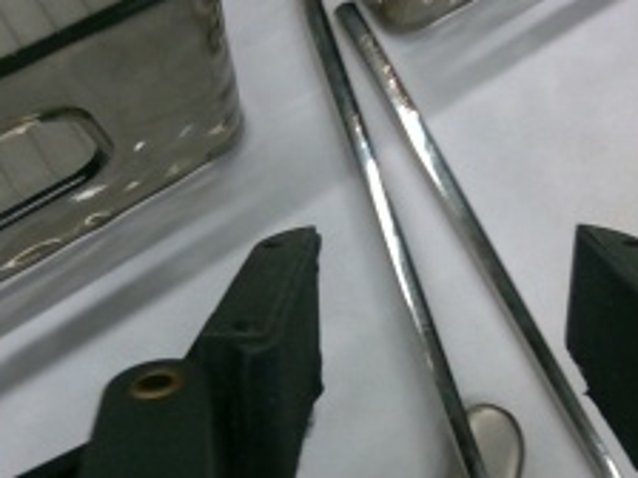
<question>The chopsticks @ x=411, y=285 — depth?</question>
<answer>Close to 16.6 centimeters.</answer>
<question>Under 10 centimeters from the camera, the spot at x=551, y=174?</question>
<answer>No.</answer>
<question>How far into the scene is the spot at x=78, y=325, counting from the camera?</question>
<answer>That's 16.4 centimeters.</answer>
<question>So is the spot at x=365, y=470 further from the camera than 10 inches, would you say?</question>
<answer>No.</answer>
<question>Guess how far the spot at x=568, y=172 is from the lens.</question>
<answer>Approximately 17.4 centimeters.</answer>
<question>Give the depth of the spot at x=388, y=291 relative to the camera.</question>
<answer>Its depth is about 16.6 centimeters.</answer>
